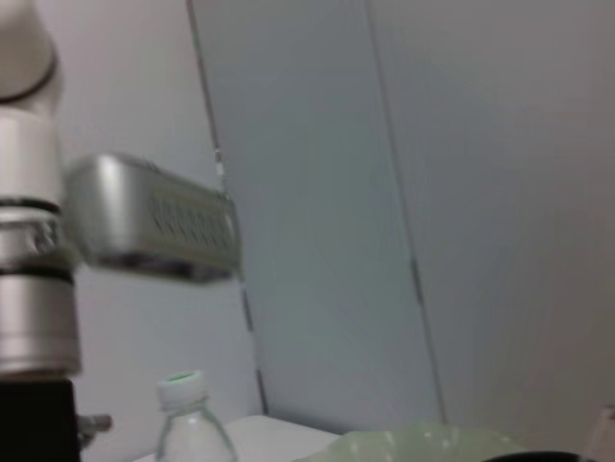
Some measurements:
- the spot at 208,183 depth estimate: 0.920 m
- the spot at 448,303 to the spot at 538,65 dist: 0.238 m
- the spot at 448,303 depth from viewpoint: 0.579 m
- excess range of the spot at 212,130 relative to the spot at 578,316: 0.459 m
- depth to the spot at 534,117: 0.471 m
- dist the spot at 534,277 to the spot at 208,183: 0.565 m
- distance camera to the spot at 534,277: 0.496 m
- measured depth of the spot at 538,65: 0.461 m
